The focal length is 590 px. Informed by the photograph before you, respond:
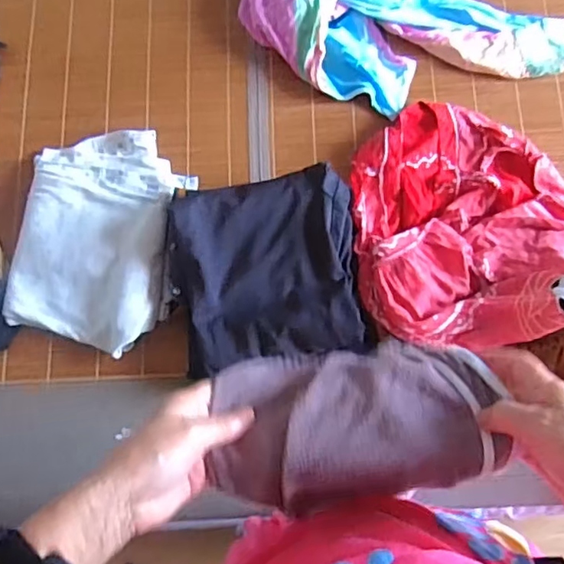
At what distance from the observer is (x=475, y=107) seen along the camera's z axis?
33.19 inches

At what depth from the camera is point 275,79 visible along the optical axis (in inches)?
33.75

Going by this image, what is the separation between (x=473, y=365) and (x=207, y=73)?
0.619 m

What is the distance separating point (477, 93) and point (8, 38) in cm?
71.1

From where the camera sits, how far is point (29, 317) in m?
0.786

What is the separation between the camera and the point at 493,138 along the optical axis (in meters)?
0.809

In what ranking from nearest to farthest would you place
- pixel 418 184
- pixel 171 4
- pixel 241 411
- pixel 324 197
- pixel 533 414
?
pixel 533 414
pixel 241 411
pixel 324 197
pixel 418 184
pixel 171 4

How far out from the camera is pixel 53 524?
362mm

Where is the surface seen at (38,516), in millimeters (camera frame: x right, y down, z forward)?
(-143, 137, 363)

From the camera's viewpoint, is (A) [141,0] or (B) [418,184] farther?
(A) [141,0]

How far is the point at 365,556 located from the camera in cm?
37.9

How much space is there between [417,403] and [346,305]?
289 millimetres

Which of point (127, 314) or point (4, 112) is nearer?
point (127, 314)

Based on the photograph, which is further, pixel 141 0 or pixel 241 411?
pixel 141 0

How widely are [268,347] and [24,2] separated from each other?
67.3cm

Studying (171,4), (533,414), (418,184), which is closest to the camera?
(533,414)

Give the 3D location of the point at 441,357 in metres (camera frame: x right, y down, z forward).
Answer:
(0.126, 0.059, 0.465)

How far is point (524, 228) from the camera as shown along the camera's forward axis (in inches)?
29.26

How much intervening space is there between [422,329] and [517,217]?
199 mm

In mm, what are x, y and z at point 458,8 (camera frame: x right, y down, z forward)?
(256, -396, 828)

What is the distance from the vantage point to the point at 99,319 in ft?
2.534

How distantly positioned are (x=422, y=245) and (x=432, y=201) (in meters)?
0.102

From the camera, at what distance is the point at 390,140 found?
2.576ft
